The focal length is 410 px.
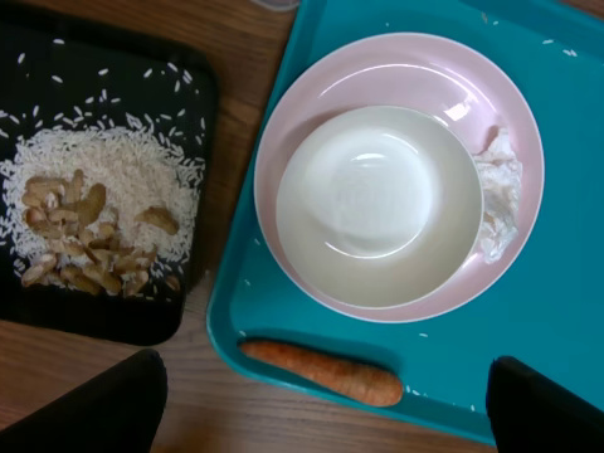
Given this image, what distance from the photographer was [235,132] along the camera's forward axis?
274 millimetres

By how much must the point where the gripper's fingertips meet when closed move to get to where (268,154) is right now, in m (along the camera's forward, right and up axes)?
(0.162, -0.026, 0.079)

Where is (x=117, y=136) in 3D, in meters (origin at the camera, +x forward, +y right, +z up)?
(0.275, -0.120, 0.059)

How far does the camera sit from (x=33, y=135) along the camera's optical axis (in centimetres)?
27.7

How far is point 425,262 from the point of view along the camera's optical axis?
267 millimetres

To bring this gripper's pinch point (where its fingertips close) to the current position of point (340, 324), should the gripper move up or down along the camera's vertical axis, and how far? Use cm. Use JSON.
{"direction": "down", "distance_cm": 3.9}

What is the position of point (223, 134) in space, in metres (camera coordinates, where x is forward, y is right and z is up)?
(0.275, -0.051, 0.061)

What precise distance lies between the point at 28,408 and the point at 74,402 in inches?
13.19

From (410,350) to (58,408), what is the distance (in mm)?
279

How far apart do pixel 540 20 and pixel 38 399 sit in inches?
17.68

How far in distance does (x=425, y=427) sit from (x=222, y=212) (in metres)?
0.226

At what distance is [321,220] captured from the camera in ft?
0.916

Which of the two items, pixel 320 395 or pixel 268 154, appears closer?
pixel 268 154

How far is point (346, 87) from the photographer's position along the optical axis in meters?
0.255

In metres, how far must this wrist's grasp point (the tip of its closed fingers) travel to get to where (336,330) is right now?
0.217

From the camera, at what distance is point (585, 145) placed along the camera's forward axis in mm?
268

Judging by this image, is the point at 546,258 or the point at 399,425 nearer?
the point at 546,258

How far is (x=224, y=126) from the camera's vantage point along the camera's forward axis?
27.3cm

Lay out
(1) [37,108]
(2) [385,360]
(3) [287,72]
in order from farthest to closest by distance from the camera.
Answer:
(2) [385,360] → (1) [37,108] → (3) [287,72]

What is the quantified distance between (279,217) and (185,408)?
0.181 metres

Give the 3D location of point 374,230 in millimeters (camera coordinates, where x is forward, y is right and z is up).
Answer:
(282, 51, -3)

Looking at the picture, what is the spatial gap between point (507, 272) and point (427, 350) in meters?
0.084

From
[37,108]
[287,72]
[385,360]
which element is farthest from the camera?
[385,360]

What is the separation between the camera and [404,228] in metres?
0.280

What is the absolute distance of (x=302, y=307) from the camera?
30.3 cm

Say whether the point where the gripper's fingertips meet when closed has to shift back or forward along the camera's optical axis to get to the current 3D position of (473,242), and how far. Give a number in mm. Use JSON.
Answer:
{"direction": "forward", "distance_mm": 140}
